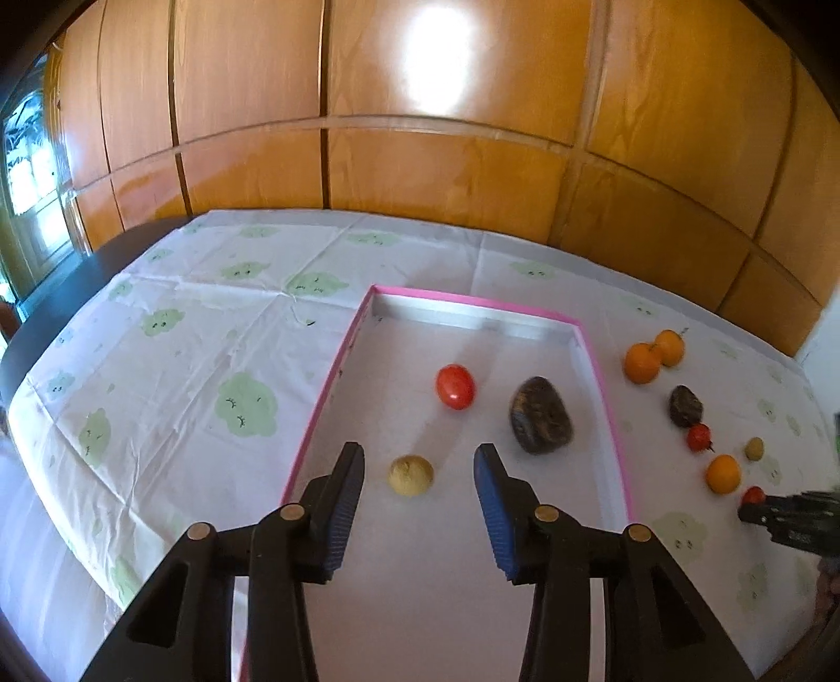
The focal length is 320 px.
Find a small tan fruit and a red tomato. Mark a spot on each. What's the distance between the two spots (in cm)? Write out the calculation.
Small tan fruit: at (409, 475), depth ≈ 16.5 cm
Red tomato: at (456, 387), depth ≈ 20.7 cm
Offset across the image ≈ 5.3 cm
Depth offset = 20.7 − 16.5 = 4.2 cm
Distance = √(offset across the image² + depth offset²) = √(5.3² + 4.2²) = 6.8 cm
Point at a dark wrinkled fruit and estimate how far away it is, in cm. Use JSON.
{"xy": [541, 422], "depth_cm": 18.0}
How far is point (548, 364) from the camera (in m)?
0.256
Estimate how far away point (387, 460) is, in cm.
18.9
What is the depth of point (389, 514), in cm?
16.6
